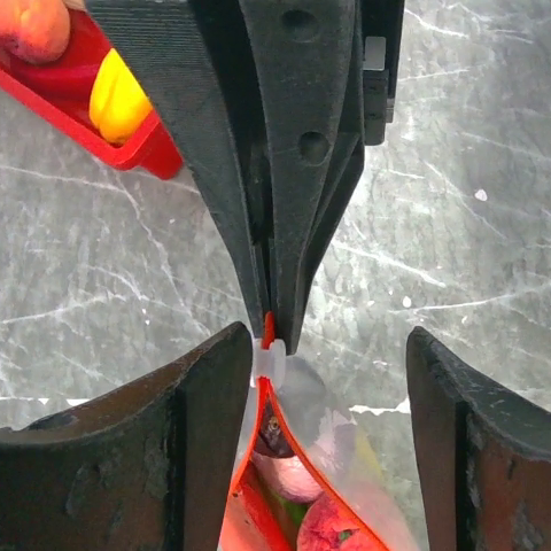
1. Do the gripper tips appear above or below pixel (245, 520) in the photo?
above
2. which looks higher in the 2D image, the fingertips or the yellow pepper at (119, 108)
the yellow pepper at (119, 108)
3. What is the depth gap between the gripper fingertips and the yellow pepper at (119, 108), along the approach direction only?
293 mm
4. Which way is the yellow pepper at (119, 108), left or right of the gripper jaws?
left
